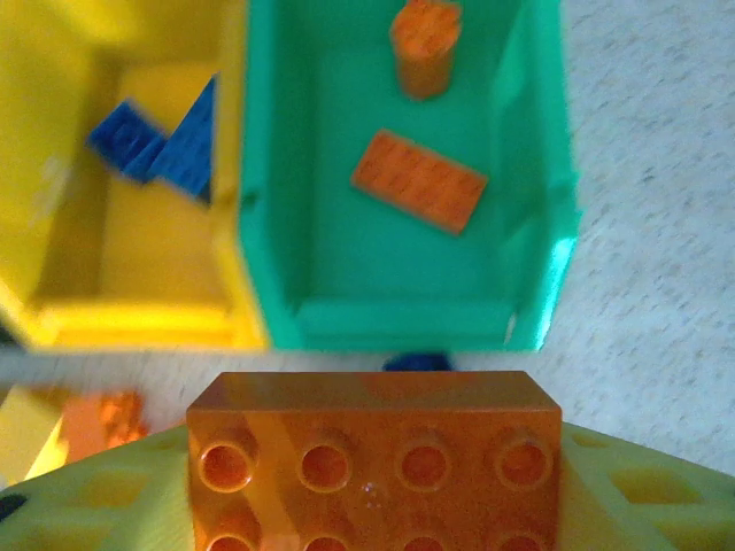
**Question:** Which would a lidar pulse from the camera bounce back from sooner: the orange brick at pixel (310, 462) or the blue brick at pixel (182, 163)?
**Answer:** the orange brick

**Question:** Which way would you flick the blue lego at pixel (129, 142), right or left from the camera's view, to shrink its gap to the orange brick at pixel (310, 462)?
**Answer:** right

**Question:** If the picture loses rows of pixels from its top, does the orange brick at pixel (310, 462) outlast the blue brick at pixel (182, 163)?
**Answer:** yes

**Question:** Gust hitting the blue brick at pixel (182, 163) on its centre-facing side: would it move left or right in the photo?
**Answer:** left

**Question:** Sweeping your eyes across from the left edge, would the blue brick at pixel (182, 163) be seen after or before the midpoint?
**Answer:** before

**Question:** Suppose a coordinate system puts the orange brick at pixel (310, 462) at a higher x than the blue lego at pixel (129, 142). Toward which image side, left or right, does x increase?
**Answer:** right

